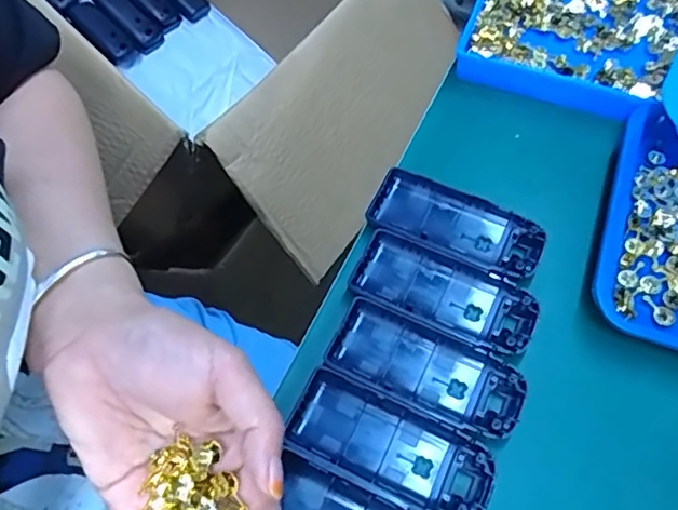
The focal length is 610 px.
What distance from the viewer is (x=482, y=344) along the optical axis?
33.4 centimetres

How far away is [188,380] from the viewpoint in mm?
257

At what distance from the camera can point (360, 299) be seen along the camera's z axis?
0.351 meters

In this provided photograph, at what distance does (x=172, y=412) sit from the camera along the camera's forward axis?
0.874 feet

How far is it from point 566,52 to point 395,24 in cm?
21.2

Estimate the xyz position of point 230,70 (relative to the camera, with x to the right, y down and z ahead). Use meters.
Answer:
(-0.168, -0.286, 0.942)

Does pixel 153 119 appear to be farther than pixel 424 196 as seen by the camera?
Yes

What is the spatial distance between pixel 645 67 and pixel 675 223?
0.127m

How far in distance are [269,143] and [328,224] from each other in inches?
3.98

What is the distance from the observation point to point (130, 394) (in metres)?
0.267

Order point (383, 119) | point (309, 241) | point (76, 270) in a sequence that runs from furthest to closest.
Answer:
point (383, 119), point (309, 241), point (76, 270)

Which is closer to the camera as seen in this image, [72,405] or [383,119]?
[72,405]

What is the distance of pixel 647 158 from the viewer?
0.399 m

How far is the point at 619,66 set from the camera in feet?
1.434

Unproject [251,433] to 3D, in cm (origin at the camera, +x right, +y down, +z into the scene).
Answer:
(-3.7, 7.6, 25.8)

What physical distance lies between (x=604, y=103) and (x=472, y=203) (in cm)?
12.1

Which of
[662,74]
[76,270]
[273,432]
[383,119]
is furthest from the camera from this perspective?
[383,119]

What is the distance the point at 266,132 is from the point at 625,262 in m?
0.299

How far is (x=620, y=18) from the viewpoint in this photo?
0.461m

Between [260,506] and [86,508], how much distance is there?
141mm

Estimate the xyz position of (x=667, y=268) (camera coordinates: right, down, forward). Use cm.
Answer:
(19.6, 0.8, 36.1)

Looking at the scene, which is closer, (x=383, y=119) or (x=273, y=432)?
(x=273, y=432)

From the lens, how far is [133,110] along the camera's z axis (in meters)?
0.475
